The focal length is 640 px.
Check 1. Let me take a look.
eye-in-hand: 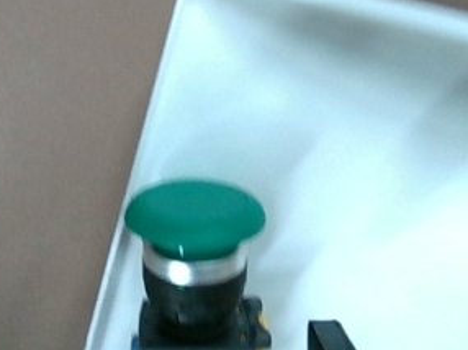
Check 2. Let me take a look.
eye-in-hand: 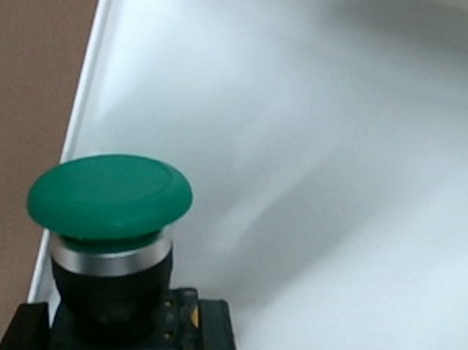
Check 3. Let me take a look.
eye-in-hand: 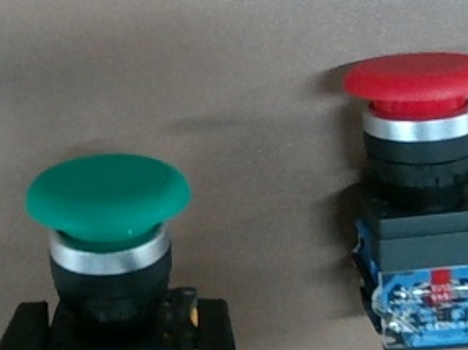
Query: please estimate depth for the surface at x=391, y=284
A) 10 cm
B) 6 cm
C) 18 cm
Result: C
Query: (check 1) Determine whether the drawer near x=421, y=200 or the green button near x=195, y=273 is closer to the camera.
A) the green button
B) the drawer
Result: A
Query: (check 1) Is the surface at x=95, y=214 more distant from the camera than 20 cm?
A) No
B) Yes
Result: B
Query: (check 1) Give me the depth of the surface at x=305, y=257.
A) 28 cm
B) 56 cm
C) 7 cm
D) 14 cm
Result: A
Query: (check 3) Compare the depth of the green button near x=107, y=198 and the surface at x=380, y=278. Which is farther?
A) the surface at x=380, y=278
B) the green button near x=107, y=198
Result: A
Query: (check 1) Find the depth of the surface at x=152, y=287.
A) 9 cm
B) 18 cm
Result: B
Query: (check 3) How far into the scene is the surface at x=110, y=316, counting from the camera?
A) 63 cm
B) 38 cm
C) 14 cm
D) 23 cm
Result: C
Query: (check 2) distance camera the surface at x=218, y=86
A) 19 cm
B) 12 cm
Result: A
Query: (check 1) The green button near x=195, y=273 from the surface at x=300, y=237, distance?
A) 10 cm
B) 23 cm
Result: A
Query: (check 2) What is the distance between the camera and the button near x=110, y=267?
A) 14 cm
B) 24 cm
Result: A
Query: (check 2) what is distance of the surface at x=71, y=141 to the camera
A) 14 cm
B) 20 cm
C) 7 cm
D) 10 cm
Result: B
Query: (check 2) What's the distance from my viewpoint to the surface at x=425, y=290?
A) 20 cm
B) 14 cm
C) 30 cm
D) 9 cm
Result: A
